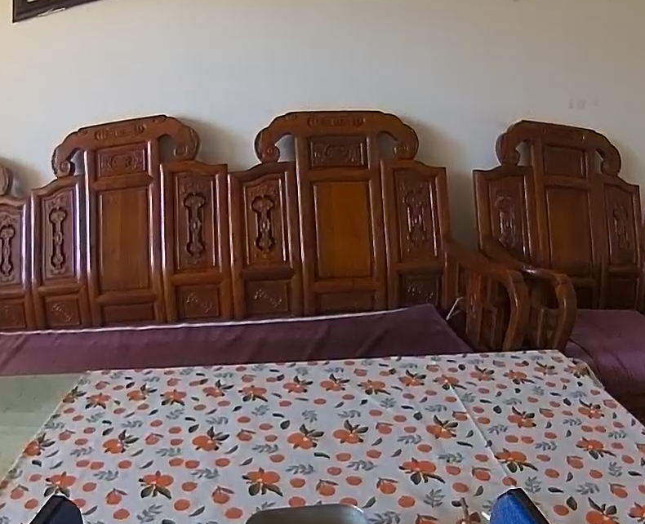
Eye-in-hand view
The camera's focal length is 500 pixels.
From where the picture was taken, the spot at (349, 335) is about 1.374 m away.
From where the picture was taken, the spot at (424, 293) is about 1.604 m away.
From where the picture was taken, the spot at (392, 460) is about 0.628 m away.
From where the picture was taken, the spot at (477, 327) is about 1.301 m away.
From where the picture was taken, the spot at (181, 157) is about 1.577 m away.
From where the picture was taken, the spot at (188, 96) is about 1.582 m away.
